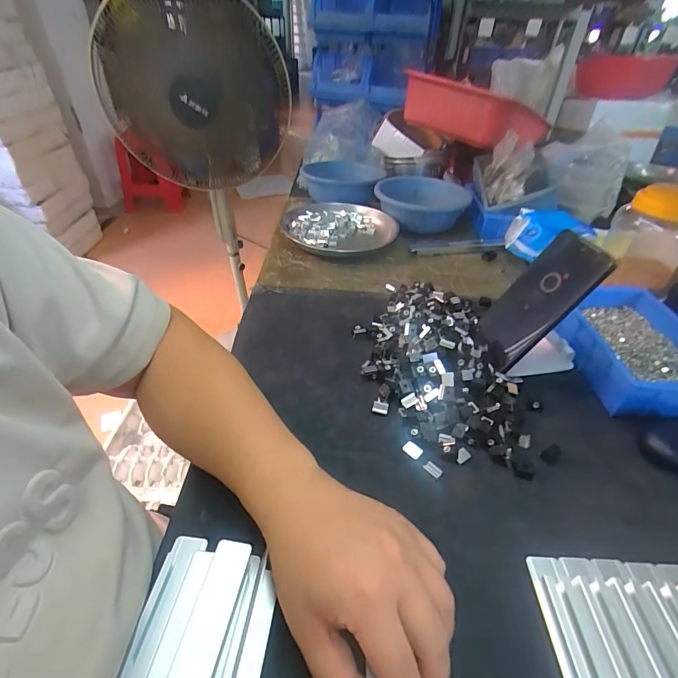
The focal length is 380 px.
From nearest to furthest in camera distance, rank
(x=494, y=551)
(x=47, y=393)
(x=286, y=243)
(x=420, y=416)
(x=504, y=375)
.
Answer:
1. (x=47, y=393)
2. (x=494, y=551)
3. (x=420, y=416)
4. (x=504, y=375)
5. (x=286, y=243)

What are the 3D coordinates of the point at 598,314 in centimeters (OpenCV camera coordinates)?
(37.1, -3.5, 54.9)

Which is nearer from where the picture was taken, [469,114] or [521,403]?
[521,403]

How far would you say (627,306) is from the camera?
0.55 m

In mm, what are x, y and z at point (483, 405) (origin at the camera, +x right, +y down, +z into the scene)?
(151, 70, 400)

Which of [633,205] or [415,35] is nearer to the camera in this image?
[633,205]

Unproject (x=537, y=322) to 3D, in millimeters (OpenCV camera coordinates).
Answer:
(222, -18, 428)

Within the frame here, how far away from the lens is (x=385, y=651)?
0.20m

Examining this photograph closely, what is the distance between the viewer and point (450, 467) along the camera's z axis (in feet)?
1.21

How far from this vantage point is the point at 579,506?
347mm

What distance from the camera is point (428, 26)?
42.07 inches

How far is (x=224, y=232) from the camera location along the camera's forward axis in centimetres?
135.5

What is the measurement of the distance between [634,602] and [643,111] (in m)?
1.45

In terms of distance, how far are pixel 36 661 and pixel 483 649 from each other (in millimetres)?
271

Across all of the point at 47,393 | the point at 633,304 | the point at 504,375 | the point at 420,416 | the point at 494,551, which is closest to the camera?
the point at 47,393

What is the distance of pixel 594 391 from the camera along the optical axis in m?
0.46

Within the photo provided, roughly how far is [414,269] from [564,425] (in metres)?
0.37

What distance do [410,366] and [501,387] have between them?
0.10 meters

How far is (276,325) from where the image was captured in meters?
0.54

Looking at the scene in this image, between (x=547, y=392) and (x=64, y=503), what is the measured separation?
0.47 meters

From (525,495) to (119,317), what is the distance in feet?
1.26

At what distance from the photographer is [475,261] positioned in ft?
2.41

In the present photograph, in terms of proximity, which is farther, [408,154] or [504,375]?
[408,154]
